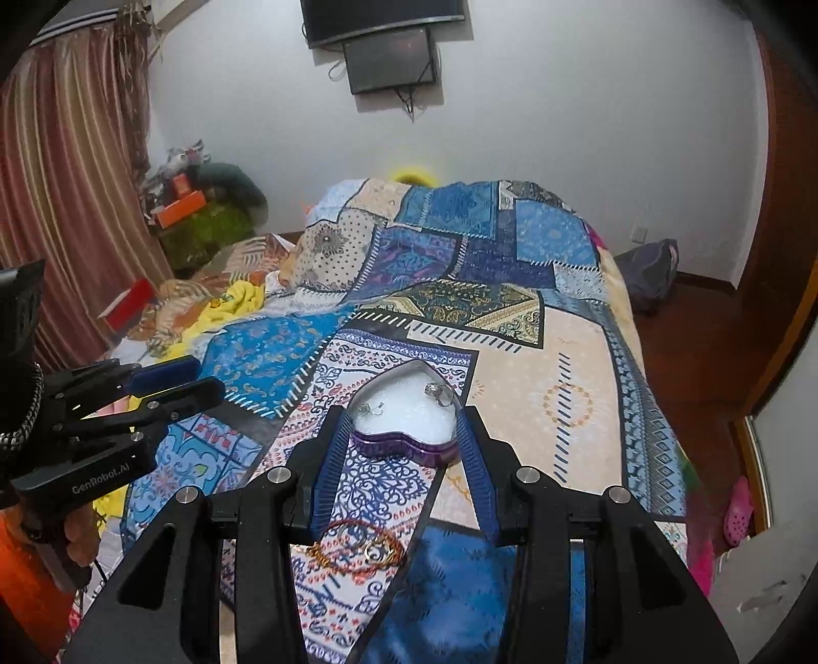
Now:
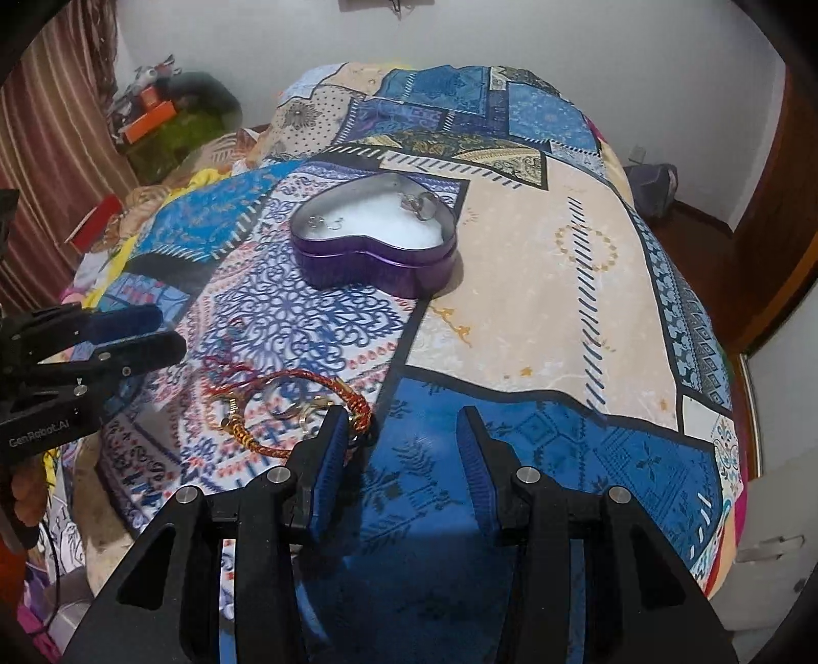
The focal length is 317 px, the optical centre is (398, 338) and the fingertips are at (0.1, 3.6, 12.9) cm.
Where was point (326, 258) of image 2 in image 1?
[374, 443]
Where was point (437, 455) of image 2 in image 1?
[447, 571]
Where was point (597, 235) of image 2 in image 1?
[578, 391]
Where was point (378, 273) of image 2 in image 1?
[410, 452]
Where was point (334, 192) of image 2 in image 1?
[376, 381]
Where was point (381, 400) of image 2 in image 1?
[413, 540]
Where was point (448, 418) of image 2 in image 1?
[456, 551]
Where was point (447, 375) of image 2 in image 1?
[455, 523]
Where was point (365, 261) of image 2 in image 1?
[401, 445]
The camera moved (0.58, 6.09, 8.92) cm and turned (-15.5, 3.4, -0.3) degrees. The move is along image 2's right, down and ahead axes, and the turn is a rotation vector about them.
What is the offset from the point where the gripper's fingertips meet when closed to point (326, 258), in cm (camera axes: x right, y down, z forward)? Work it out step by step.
In image 1: (374, 443)
Lens distortion: too large to triangulate
Estimated depth: about 16.8 cm
Right of the camera: about -3.9 cm
Down from the camera: about -4.4 cm
Offset = (right, down, depth) - fingertips = (-3.9, -4.4, 16.8) - (0.1, 3.6, 12.9) = (-4.0, -8.0, 3.9) cm
Would closing now pinch that exact spot? no
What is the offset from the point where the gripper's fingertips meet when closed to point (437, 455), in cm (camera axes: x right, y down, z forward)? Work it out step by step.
In image 1: (447, 571)
Lens distortion: too large to triangulate
Estimated depth: about 11.4 cm
Right of the camera: about 1.5 cm
Down from the camera: about 4.5 cm
Offset = (right, down, depth) - fingertips = (1.5, 4.5, 11.4) - (0.1, 3.6, 12.9) = (1.4, 0.9, -1.5) cm
Would closing now pinch that exact spot? yes
